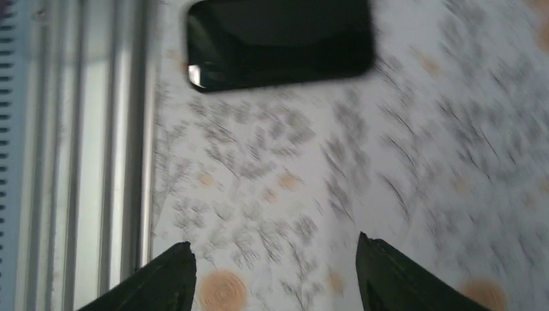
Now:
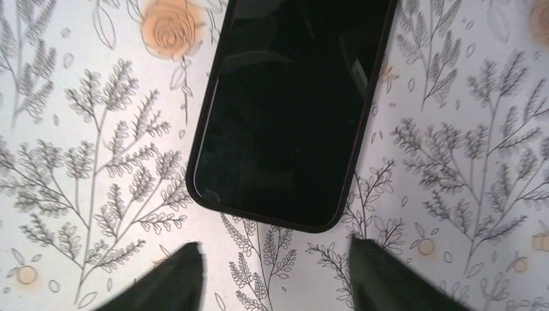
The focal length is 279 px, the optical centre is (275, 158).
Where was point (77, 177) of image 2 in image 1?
[239, 123]
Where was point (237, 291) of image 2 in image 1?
[330, 201]
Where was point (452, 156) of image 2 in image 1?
[479, 125]
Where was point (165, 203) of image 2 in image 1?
[290, 142]
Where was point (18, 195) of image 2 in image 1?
[206, 131]
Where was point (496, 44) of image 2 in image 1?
[513, 53]
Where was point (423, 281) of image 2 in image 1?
on the gripper
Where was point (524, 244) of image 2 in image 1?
[533, 190]
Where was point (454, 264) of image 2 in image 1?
[479, 198]
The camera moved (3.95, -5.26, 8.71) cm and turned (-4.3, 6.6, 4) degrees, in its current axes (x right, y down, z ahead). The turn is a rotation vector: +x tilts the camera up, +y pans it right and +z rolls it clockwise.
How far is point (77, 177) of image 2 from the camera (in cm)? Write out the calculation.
Match in image 1: (239, 123)
Lens distortion: small
With the camera's turn undone = (239, 123) rotated by (4.3, -6.6, -4) degrees = (202, 104)
Parallax in x = 202 − 77 = 125 px
Pixels from centre = 202 − 275 = -73 px
Depth = (focal length × move right − pixels from centre × move ahead) / parallax = (279 × 3.95 − (-73) × 8.71) / 125 = (1102.05 − (-635.83)) / 125 = 1737.88 / 125 = 13.9 cm
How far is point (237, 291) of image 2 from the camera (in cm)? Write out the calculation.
Match in image 1: (330, 201)
Lens distortion: small
With the camera's turn undone = (330, 201) rotated by (4.3, -6.6, -4) degrees = (299, 177)
Parallax in y = 177 − 291 = -114 px
Pixels from centre = 177 − 158 = 19 px
Depth = (focal length × move down − pixels from centre × move ahead) / parallax = (279 × (-5.26) − 19 × 8.71) / (-114) = (-1467.54 − 165.49) / (-114) = -1633.03 / (-114) = 14.3 cm
